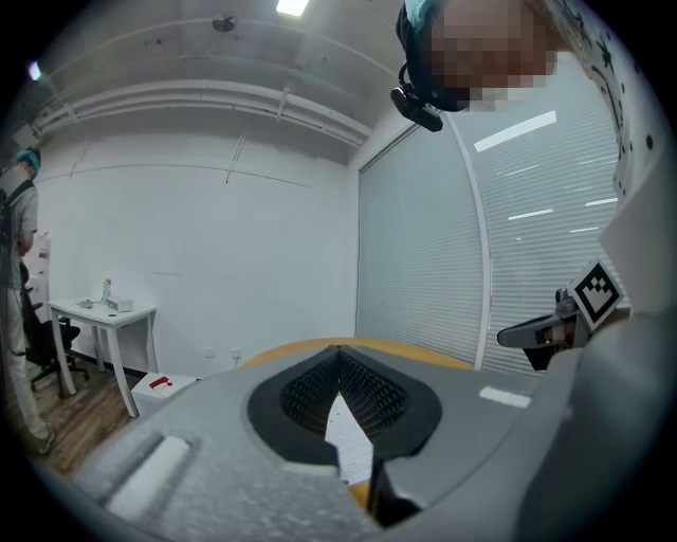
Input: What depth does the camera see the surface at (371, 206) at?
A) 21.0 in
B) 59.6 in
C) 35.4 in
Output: B
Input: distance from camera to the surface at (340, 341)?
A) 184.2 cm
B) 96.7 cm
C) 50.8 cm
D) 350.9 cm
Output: B
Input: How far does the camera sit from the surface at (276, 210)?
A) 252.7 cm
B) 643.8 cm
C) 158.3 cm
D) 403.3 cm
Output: C
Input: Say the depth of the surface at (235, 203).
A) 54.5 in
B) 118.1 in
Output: A
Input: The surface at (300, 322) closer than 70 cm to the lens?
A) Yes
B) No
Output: B
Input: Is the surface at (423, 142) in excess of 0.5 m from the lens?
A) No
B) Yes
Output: B
